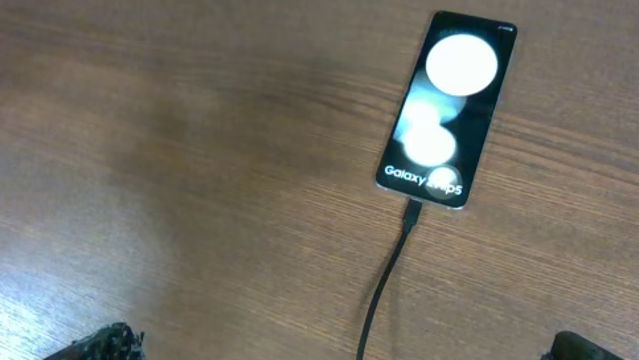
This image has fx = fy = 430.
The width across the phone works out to seventy millimetres.
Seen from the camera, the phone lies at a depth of three hundred thirty-nine millimetres.
